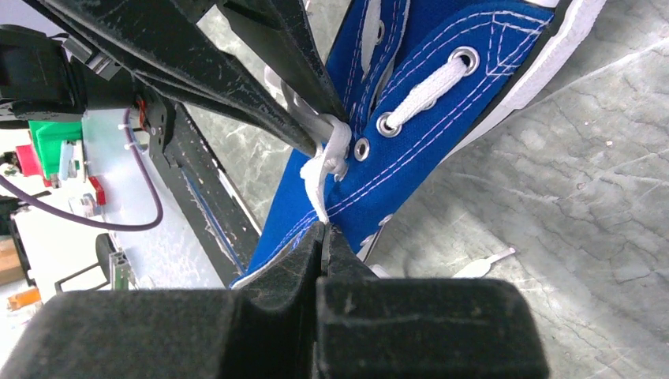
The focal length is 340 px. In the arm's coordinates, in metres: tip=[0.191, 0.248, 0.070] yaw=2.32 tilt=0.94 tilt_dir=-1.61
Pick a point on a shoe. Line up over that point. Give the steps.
Shoe: at (439, 65)
Spot straight below the gripper: (408, 200)
Error right in the picture ≈ 0.041 m
Error up in the picture ≈ 0.067 m
Picture right, in the arm's axes = (cos(yaw), sin(yaw)) = (cos(2.32), sin(2.32)) = (-0.681, 0.732)
Picture up, in the arm's axes = (-sin(yaw), cos(yaw)) = (-0.732, -0.681)
Move = error right × picture right + error up × picture up = 0.041 × (-0.681, 0.732) + 0.067 × (-0.732, -0.681) = (-0.077, -0.016) m
Target = tip + move = (0.191, 0.248) + (-0.077, -0.016) = (0.114, 0.232) m
Distance to move = √((-0.077)² + (-0.016)²) = 0.079 m
Lined up already (within 0.02 m)? 0.079 ≥ 0.02, so no
